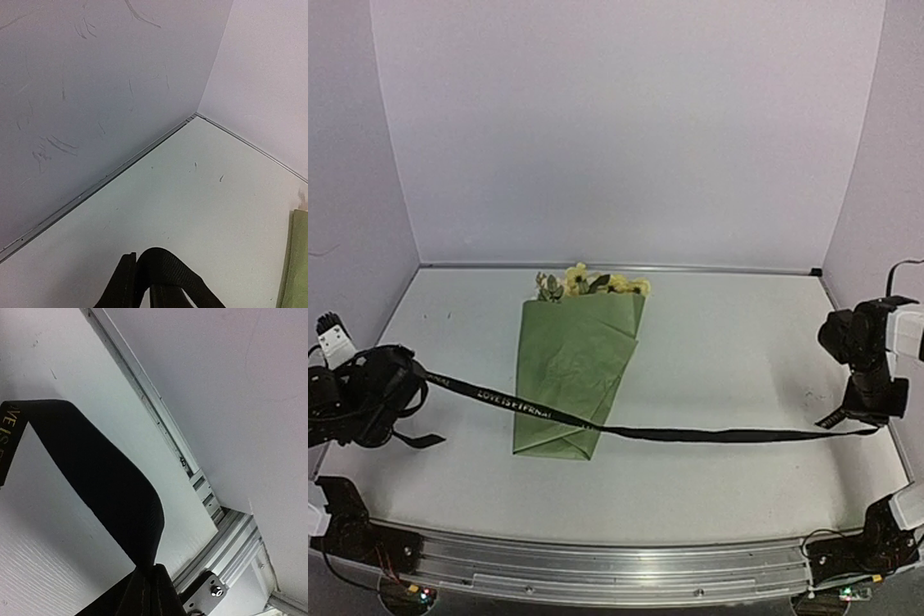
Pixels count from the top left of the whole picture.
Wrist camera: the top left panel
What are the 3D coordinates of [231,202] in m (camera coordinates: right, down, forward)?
(0.151, 0.094, 0.402)

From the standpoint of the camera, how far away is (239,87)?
55.2 centimetres

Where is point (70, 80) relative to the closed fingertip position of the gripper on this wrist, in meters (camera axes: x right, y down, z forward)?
(-0.088, -0.130, 0.126)

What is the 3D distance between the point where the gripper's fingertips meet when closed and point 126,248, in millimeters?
220

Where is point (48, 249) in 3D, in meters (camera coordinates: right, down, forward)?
(-0.146, 0.135, 0.263)

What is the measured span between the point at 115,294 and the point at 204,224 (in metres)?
0.317

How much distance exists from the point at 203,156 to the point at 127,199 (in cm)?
21.6

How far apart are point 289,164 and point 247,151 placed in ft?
0.512

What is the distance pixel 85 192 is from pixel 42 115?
17.7 centimetres

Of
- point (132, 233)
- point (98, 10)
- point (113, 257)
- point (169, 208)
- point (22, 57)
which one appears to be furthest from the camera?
point (169, 208)

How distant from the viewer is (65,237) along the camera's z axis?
28.3cm

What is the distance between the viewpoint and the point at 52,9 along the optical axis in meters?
0.151

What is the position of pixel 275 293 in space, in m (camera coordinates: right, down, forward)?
(0.199, 0.226, 0.268)

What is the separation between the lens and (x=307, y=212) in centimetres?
35.7

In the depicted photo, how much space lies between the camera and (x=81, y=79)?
0.232 m

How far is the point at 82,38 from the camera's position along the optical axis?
0.198 metres

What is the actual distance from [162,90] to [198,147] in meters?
0.174

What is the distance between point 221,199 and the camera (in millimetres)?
403

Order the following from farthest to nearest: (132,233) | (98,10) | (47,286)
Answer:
(132,233) > (47,286) > (98,10)

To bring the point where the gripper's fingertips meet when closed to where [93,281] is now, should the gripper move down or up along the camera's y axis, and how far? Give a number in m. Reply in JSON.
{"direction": "down", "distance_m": 0.118}

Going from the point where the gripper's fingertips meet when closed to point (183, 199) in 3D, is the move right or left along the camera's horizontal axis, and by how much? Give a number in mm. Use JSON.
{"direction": "right", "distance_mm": 56}

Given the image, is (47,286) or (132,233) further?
(132,233)

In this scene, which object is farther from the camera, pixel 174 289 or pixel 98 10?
pixel 98 10

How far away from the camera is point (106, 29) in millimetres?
217

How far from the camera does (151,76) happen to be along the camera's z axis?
34.8 cm

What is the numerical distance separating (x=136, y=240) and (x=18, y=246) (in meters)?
0.175

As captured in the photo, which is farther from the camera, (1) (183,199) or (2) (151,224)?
(1) (183,199)
